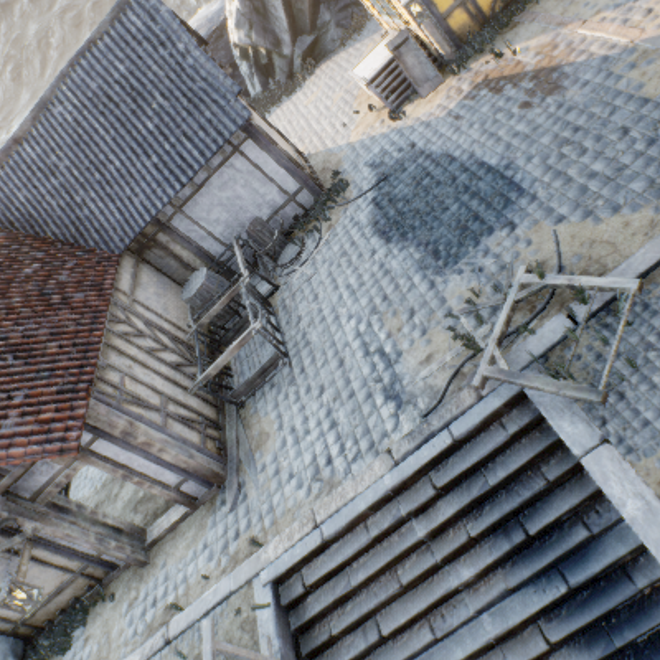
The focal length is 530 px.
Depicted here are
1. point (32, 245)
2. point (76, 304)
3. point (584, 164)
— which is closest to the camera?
point (584, 164)

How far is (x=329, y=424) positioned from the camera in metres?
8.59

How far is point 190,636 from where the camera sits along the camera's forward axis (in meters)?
8.39

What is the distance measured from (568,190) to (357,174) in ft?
18.1

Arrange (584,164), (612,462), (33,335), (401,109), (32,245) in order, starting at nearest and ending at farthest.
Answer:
(612,462) → (584,164) → (33,335) → (32,245) → (401,109)

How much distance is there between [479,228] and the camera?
27.8 feet

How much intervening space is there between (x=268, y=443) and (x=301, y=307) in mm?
2813

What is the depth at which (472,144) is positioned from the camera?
31.7 feet

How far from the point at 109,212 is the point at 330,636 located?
29.0 ft

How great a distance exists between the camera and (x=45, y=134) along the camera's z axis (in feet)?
36.7

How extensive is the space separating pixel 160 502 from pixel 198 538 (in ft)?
5.66

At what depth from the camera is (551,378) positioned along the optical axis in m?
6.48

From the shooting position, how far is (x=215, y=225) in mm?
12269

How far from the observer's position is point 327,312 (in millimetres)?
10107

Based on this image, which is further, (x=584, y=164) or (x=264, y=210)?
(x=264, y=210)

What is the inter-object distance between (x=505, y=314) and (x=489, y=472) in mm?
1963

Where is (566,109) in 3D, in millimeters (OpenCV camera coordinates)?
(3848, -3625, 8437)

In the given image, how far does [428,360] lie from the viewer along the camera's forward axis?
786 centimetres

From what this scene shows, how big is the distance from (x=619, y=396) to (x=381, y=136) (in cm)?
844

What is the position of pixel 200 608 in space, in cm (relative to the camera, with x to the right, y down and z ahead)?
(-196, 404, 844)

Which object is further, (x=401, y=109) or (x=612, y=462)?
(x=401, y=109)

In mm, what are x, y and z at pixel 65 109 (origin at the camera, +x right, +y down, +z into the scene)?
(-5968, -4959, 10913)
